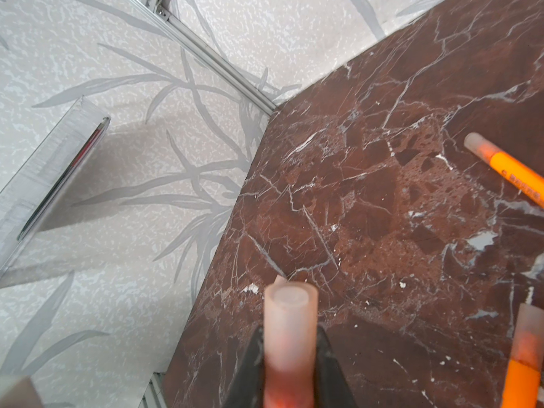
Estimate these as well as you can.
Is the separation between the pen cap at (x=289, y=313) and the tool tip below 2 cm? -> Nope.
